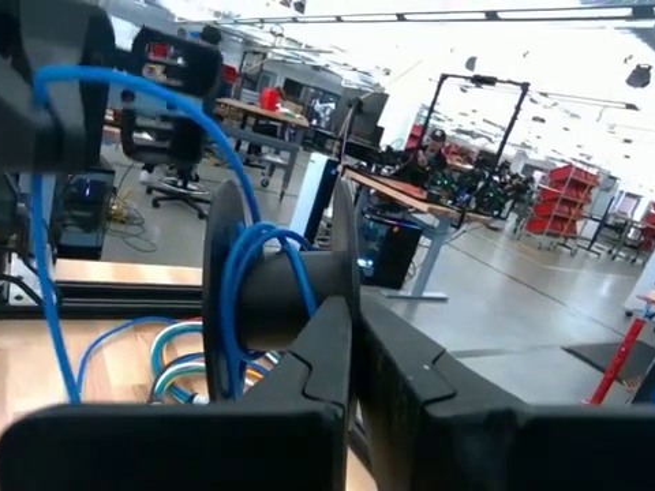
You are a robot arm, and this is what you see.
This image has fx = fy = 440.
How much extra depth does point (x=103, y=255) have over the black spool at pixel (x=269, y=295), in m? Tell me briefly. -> Around 2.37 metres deeper.
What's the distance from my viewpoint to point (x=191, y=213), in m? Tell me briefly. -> Approximately 3.71 metres.
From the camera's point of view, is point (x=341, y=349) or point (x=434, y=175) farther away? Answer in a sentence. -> Point (x=434, y=175) is the farther one.
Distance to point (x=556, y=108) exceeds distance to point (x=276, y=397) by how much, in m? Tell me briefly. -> 5.33 metres.
